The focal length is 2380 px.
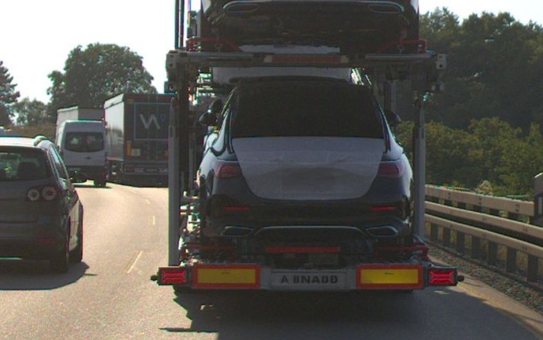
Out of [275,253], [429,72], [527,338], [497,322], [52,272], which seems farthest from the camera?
[52,272]

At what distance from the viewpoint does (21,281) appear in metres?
25.4

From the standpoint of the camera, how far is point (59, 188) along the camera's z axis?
26.9m

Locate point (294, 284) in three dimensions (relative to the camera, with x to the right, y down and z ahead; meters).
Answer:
(0.19, 0.94, 19.71)

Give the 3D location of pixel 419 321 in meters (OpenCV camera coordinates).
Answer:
(1.26, 1.29, 20.29)

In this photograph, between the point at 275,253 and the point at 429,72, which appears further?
the point at 429,72

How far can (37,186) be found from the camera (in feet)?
87.9

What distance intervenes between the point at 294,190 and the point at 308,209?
0.78 ft

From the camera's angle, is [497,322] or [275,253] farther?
[275,253]

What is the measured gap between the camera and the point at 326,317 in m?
20.4

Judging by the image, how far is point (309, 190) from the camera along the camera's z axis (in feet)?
64.0

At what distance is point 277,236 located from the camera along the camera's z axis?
64.4 feet

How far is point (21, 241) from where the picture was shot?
87.6 feet

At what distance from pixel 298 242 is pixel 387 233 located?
1.89 m

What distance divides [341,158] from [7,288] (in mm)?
5775

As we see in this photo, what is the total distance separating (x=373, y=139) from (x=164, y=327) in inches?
91.7

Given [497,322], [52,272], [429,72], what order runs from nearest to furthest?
[497,322] → [429,72] → [52,272]

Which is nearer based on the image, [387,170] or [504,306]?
[387,170]

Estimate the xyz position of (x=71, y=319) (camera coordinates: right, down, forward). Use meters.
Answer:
(-1.69, 1.26, 20.26)

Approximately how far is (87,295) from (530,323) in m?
5.21

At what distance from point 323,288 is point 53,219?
7.67 metres

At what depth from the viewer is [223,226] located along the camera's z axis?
2280 centimetres

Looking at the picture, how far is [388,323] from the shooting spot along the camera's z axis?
784 inches
